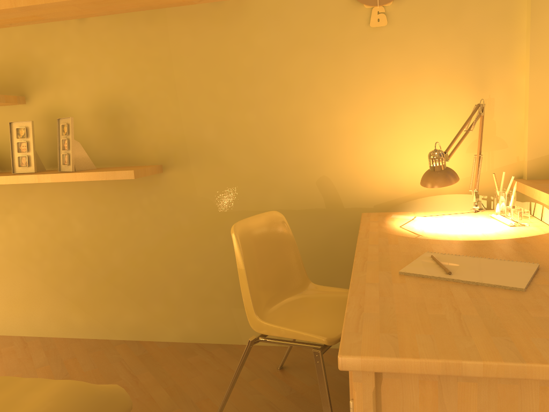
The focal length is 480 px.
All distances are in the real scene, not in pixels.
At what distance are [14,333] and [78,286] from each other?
21.8 inches

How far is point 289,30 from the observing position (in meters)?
2.21

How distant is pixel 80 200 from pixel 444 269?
203 cm

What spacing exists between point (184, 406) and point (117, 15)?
1.87 m

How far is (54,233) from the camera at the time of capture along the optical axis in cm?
266

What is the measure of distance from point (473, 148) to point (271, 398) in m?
1.41

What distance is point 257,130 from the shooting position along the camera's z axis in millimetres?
2324

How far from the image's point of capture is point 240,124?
2.34 m

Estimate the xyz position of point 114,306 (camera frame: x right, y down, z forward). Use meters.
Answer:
(-0.89, 0.56, 2.66)

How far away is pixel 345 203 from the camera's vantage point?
2.29 meters

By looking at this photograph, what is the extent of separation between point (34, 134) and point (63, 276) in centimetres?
80

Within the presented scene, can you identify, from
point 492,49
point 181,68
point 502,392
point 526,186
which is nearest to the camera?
point 502,392

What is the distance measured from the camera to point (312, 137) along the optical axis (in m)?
2.27

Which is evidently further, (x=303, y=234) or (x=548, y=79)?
(x=303, y=234)

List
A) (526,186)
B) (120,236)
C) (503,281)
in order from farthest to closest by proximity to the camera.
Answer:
(120,236), (526,186), (503,281)

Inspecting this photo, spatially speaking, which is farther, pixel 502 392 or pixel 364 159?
pixel 364 159

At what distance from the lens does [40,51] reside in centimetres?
249

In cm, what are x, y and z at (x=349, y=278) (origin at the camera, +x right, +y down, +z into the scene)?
(37, 36, 235)

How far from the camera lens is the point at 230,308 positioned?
2513 millimetres

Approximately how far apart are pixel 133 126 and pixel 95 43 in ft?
1.50

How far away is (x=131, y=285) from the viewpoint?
2.61 meters

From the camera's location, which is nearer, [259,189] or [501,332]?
[501,332]

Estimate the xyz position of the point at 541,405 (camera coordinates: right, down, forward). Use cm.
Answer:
(46, 34, 82)
